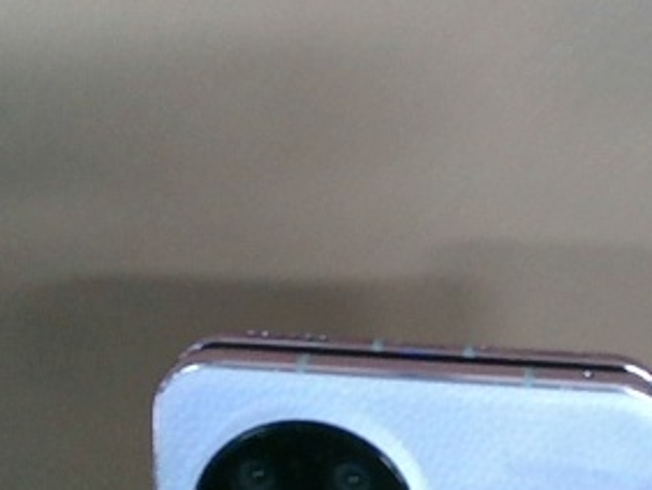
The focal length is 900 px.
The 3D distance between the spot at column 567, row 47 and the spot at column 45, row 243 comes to 5.0 inches.
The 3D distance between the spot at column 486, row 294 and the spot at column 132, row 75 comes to 3.7 inches.
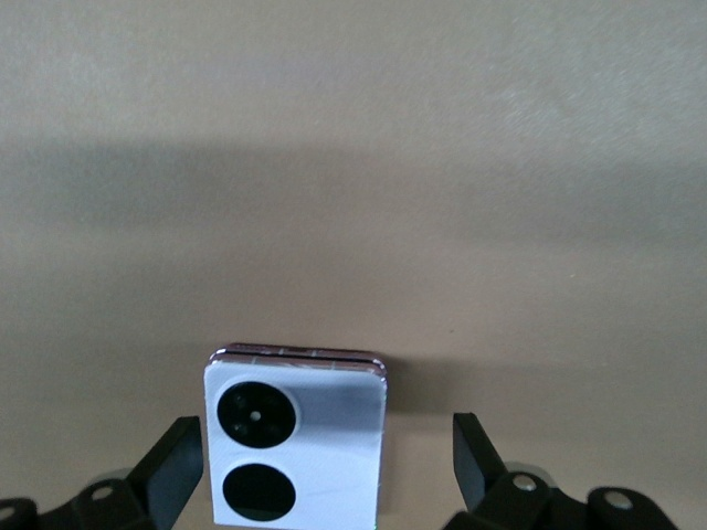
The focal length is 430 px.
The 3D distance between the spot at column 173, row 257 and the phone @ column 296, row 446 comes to 3.6 inches.
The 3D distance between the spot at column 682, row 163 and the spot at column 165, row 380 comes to 8.8 inches.
